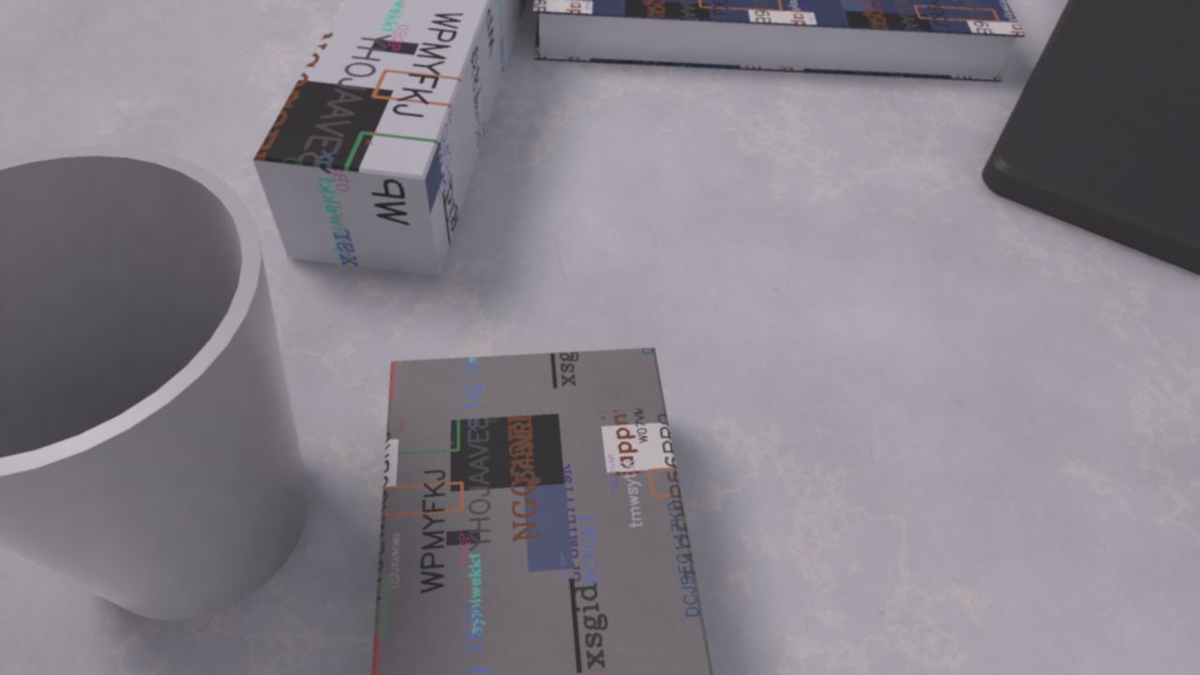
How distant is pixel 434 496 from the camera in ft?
0.57

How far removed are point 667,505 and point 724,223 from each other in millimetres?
121

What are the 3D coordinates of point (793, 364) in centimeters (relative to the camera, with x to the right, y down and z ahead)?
(5.5, 0.8, 23.6)

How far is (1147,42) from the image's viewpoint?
0.33 metres

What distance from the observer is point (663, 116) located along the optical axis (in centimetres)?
30.2

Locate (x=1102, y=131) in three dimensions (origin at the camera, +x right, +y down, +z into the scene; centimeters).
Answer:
(17.4, -7.1, 28.9)

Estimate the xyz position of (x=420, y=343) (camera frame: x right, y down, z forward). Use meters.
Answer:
(-0.050, 0.002, 0.234)

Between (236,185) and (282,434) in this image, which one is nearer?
(282,434)

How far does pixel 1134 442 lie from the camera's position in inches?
8.86

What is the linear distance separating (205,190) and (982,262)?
8.81 inches

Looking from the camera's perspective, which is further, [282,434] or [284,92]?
[284,92]

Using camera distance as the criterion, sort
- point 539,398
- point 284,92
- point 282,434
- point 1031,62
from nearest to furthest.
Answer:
point 282,434
point 539,398
point 284,92
point 1031,62

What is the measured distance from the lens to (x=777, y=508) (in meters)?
0.21

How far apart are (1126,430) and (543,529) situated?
0.17m

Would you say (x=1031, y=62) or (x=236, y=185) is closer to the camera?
(x=236, y=185)

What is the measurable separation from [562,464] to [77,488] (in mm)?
90

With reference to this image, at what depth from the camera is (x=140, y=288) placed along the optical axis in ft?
0.57

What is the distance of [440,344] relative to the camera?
0.23 metres

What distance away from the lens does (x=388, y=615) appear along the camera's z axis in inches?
6.23

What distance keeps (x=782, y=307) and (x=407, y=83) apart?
0.420ft

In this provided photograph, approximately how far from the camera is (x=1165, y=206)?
0.27m

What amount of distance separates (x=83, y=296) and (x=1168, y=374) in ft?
0.92

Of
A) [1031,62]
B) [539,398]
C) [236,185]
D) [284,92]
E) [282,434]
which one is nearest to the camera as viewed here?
[282,434]
